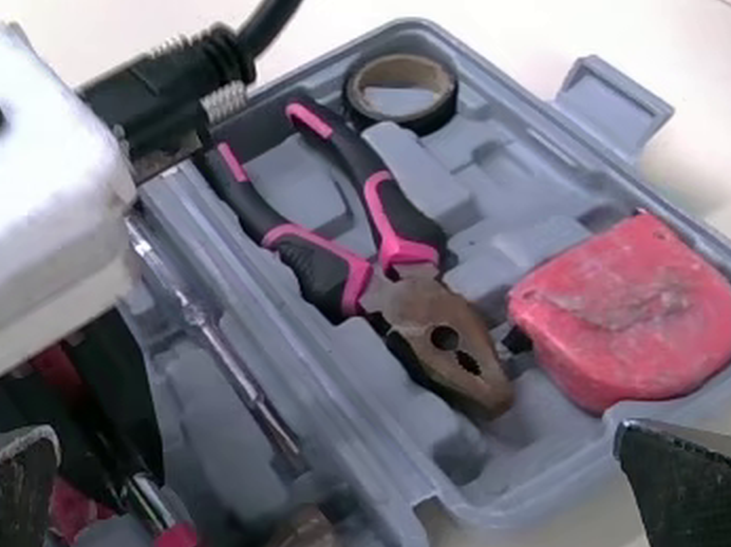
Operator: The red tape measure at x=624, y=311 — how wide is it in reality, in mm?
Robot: Just about 58 millimeters.
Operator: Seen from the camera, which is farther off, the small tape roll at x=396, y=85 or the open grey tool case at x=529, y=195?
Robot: That's the small tape roll.
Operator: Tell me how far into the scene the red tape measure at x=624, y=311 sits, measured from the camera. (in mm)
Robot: It's roughly 235 millimeters from the lens.
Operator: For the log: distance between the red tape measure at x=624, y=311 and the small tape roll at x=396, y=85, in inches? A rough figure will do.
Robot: Best guess: 6 inches.
